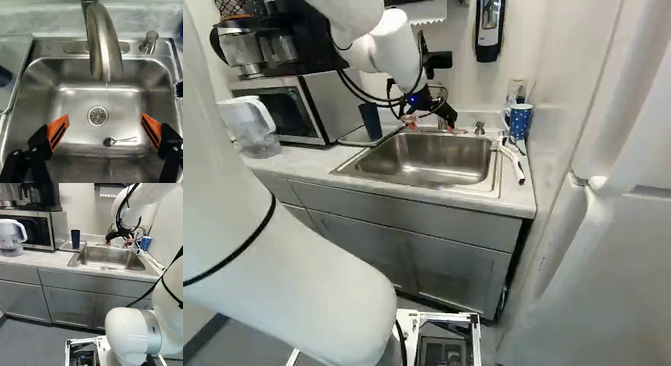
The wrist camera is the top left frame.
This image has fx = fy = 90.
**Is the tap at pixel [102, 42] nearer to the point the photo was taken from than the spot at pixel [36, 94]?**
Yes

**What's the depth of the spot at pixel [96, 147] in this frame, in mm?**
415mm

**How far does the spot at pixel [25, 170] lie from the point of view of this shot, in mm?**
112mm

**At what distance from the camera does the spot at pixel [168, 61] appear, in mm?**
304mm

